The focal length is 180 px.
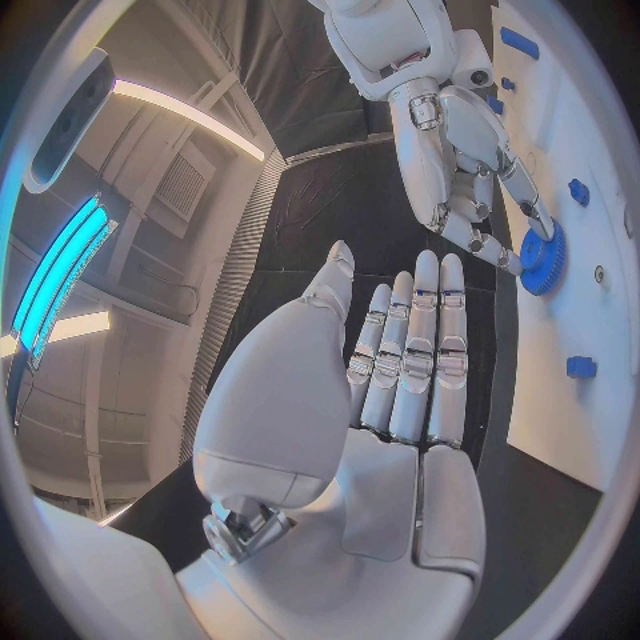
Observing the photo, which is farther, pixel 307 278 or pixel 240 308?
pixel 240 308

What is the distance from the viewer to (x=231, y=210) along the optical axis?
147.7cm

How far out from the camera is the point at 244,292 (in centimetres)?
110.5

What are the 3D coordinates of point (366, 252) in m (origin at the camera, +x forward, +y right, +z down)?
(0.773, 0.199, -0.258)

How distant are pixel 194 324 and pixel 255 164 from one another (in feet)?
4.73

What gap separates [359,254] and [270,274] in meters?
0.54

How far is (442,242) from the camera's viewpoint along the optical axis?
613 mm

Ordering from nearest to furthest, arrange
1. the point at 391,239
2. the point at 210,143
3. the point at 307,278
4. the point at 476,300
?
1. the point at 476,300
2. the point at 391,239
3. the point at 307,278
4. the point at 210,143

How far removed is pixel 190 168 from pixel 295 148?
112.2cm

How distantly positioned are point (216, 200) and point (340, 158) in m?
1.34

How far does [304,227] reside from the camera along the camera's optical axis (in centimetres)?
98.2

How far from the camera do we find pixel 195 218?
143.1 cm

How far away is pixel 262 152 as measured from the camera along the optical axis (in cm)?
150.7

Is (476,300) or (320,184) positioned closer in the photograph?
(476,300)

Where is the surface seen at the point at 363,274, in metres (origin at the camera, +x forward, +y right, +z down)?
(0.756, 0.180, -0.173)

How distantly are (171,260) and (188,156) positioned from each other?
0.86 metres

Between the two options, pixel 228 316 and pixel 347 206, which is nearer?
pixel 347 206

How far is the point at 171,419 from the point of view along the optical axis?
3.696 feet

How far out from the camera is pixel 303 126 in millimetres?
957

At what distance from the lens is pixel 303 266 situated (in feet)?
3.02

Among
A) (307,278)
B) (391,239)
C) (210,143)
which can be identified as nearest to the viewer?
(391,239)

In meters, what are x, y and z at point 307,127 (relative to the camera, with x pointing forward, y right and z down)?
(0.961, -0.101, -1.089)

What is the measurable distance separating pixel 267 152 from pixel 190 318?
5.185ft
